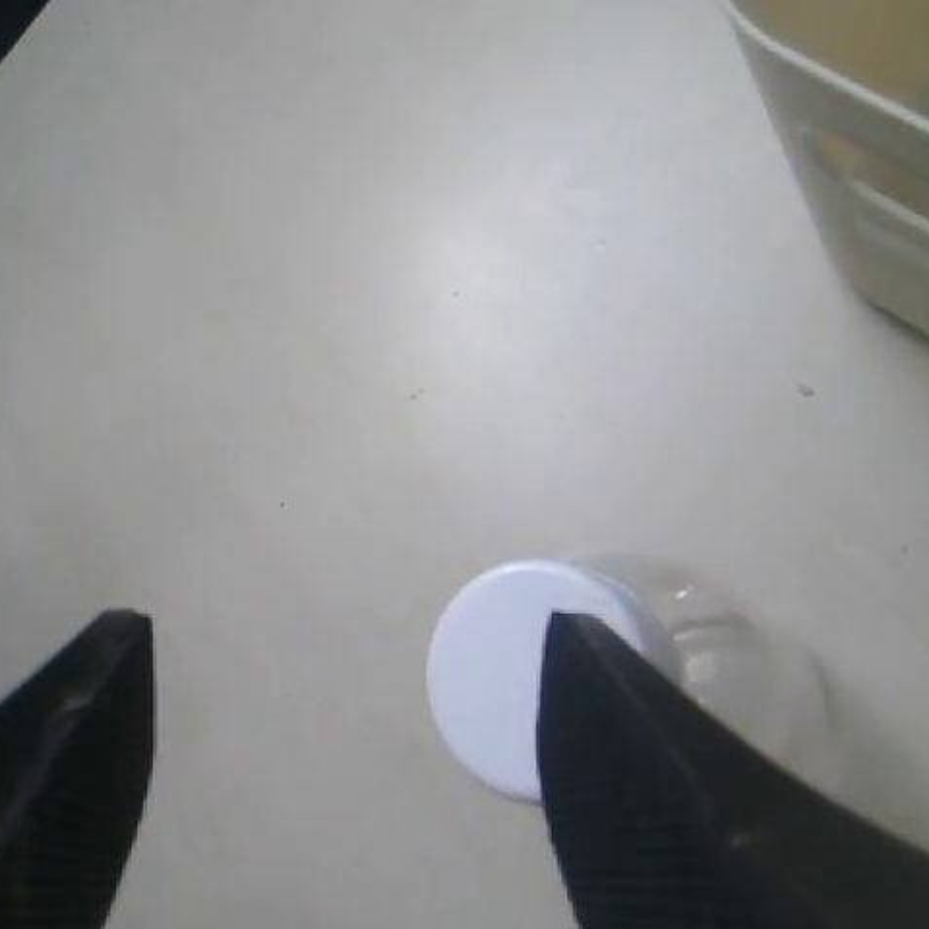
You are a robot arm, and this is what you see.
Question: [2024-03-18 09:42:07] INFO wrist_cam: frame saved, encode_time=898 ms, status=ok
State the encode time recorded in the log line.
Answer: The encode time was 898 ms.

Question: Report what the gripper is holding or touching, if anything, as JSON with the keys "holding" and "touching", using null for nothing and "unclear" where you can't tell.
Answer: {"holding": null, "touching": "unclear"}

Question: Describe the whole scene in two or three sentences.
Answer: A pale, slightly speckled surface fills most of the view, with a soft patch of reflected light near the middle. A clear container with a round white lid is at the lower right, partly hidden by one of two dark gripper fingers. Part of a light-coloured bin or basket is visible in the upper right corner.

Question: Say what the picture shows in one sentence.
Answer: The picture shows two dark gripper fingers over a pale surface, with a white-lidded clear container behind one of them and part of a light-coloured bin in the corner.

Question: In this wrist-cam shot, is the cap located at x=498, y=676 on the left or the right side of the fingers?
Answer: Right.

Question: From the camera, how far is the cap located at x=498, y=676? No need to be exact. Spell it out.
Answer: Six inches.

